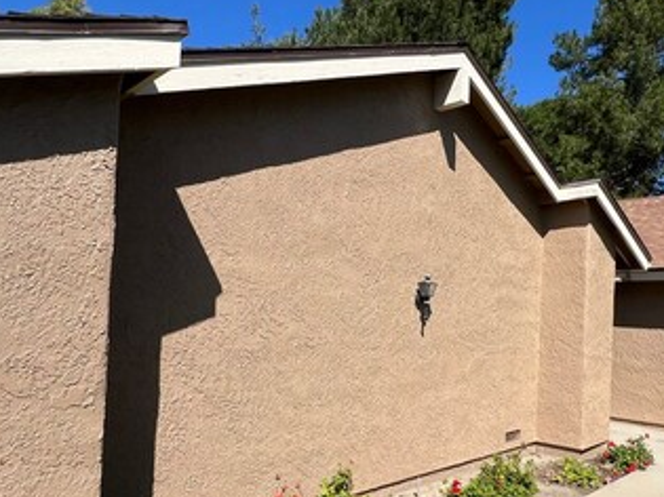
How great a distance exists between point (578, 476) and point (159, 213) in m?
6.57

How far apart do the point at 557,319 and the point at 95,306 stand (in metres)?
7.32

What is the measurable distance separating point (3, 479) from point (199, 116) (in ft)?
10.5

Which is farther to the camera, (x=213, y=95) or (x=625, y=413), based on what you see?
(x=625, y=413)

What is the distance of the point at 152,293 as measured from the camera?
4.89 m

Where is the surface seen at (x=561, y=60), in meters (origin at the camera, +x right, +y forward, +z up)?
(10.35, 25.93, 8.27)

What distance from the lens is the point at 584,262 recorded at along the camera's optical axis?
8.77 metres

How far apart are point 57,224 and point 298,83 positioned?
9.93ft

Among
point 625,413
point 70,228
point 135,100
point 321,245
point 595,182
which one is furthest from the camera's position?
point 625,413

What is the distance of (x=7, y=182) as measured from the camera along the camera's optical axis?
11.8 ft

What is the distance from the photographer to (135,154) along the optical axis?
4.94m

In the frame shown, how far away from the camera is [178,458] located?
4961 mm

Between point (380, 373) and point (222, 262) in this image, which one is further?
point (380, 373)

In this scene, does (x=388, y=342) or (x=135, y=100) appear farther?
(x=388, y=342)

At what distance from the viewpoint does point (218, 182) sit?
17.9ft

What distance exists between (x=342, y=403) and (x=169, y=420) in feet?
6.71

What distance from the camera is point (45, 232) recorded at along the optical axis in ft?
12.0

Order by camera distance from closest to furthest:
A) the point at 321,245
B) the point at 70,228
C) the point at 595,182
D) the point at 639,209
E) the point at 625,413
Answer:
the point at 70,228
the point at 321,245
the point at 595,182
the point at 625,413
the point at 639,209

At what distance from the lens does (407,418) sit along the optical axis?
23.2ft

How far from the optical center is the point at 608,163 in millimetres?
23725

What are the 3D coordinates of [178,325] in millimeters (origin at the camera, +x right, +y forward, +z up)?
(-1253, 5043, -673)

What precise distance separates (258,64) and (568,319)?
6176 millimetres

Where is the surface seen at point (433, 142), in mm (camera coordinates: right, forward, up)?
(1367, 7675, 1349)
